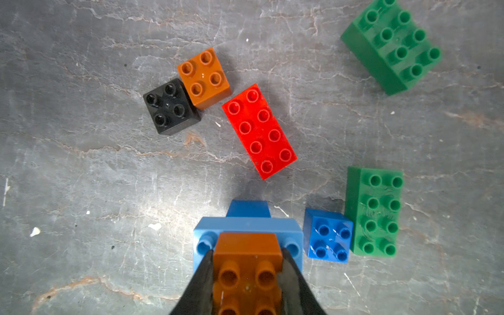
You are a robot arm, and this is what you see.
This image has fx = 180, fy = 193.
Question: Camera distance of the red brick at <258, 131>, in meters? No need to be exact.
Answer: 0.14 meters

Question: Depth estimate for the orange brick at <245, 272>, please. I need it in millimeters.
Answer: 80 millimeters

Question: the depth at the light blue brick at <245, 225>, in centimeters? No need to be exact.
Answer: 11 centimeters

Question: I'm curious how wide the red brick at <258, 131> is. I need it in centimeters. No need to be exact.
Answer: 3 centimeters

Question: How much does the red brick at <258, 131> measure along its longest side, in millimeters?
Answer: 63 millimeters

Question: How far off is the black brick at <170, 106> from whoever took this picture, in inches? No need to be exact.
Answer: 5 inches

